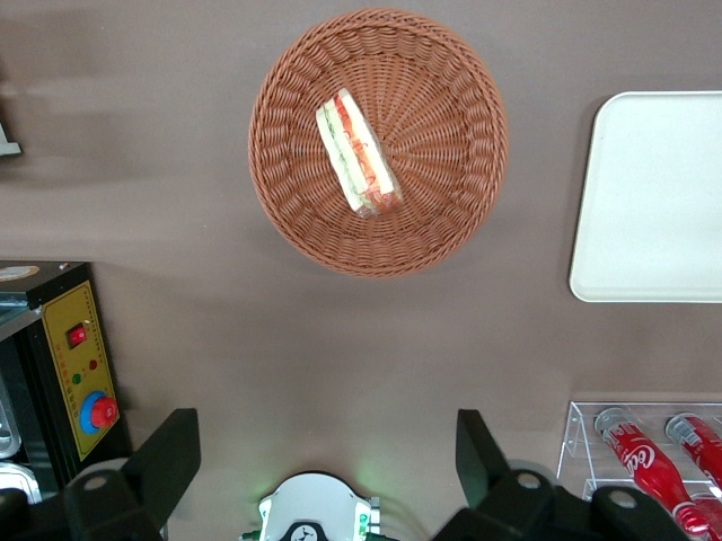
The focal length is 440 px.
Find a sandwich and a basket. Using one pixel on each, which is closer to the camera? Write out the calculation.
Sandwich: pixel (355, 152), depth ~ 45.5 cm
Basket: pixel (440, 204), depth ~ 55.1 cm
Depths: 45.5 < 55.1
Answer: sandwich
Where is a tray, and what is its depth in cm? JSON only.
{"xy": [654, 204], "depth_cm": 55.5}
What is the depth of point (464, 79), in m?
0.477
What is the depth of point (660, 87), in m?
0.510
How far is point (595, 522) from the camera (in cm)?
9.5
